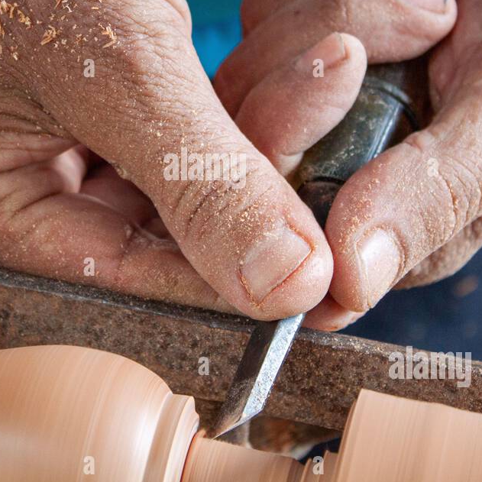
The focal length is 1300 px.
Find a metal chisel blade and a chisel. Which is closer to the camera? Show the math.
Metal chisel blade: pixel (257, 373), depth ≈ 25.8 cm
Chisel: pixel (319, 191), depth ≈ 29.3 cm
Depths: 25.8 < 29.3
Answer: metal chisel blade
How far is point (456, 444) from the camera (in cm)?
23.8
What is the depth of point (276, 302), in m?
0.261
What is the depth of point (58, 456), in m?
0.240
